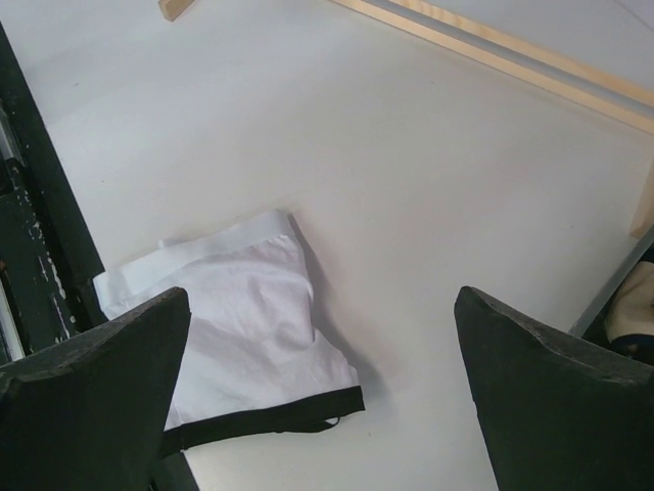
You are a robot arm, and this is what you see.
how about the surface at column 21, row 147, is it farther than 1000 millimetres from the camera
No.

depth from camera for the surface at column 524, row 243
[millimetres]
~423 millimetres.

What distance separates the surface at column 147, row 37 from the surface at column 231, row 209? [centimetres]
~27.2 centimetres.

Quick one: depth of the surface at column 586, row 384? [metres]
~0.076 metres.

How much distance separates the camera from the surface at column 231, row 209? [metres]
~0.441 metres.

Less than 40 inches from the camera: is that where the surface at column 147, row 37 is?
Yes.

